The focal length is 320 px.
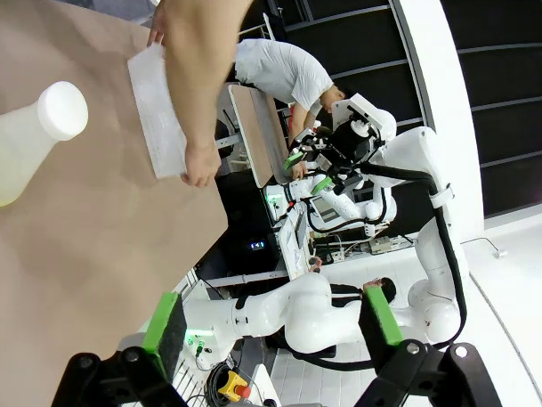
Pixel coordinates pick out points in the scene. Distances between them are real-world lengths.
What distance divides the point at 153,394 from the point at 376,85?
447.1 cm

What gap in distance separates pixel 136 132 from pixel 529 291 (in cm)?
408.1

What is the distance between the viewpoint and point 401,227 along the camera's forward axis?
14.506ft

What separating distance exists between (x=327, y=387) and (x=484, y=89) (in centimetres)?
427.8

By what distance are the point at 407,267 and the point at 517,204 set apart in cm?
222.8

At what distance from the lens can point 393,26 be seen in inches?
145.30

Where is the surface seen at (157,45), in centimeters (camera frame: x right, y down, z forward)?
(-22.9, -31.7, 56.8)

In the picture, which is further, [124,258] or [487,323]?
[487,323]

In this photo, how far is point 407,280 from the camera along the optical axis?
375.5 cm

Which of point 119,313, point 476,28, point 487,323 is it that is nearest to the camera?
point 119,313

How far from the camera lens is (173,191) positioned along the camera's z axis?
27.35 inches

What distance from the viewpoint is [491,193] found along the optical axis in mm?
4066

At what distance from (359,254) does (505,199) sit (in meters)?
2.493

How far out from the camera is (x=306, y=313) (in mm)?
693

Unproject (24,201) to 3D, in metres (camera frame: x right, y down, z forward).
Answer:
(-0.311, -0.004, 0.323)

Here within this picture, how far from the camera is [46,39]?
0.376 meters

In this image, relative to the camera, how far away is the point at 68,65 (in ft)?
1.399

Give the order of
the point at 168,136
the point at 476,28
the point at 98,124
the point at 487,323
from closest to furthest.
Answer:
the point at 98,124 → the point at 168,136 → the point at 487,323 → the point at 476,28

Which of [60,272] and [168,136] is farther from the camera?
[168,136]

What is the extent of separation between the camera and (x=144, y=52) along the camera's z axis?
0.574 meters

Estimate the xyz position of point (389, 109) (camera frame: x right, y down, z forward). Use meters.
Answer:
(1.596, -1.269, 4.043)

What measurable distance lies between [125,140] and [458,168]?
172.66 inches

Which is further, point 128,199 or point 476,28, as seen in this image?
point 476,28
